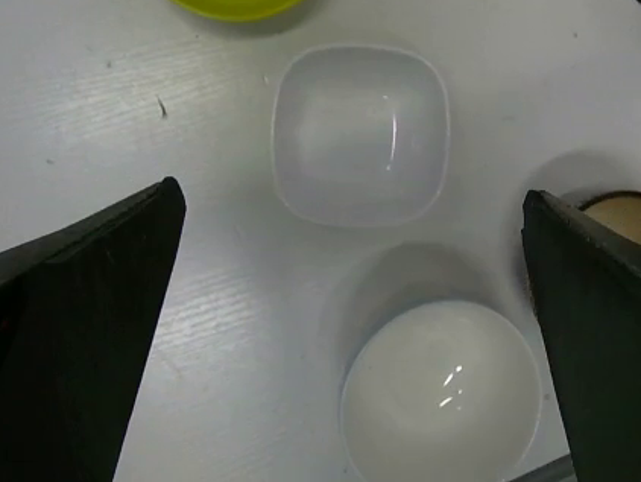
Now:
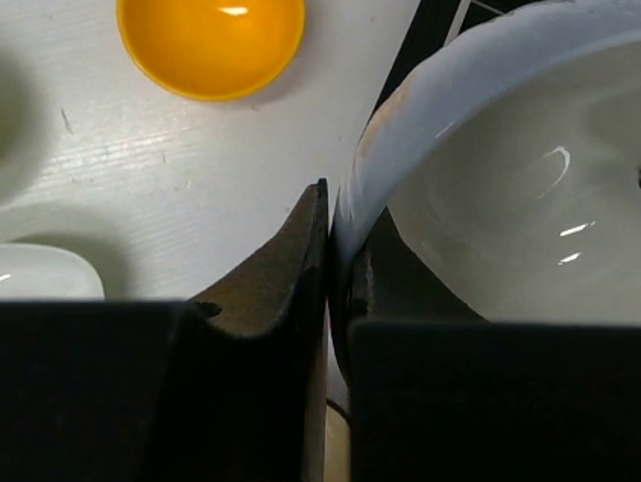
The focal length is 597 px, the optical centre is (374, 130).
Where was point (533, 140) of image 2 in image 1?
out of view
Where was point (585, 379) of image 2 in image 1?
on the gripper
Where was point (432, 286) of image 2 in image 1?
on the gripper
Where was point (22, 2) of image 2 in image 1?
out of view
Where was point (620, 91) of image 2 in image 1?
out of view
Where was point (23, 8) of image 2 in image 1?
out of view
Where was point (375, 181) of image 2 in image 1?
moved
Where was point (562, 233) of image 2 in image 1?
out of view
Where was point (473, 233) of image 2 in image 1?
out of view
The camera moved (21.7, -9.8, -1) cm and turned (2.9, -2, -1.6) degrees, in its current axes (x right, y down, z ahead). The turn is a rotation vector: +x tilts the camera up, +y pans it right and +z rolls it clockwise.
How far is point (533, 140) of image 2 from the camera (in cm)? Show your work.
Same point in image 1: out of view, so can't triangulate
Depth by eye ~ 17.1 cm
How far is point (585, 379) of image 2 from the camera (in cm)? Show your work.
Same point in image 1: it moves with the camera, so can't triangulate
Depth by eye ~ 3.2 cm
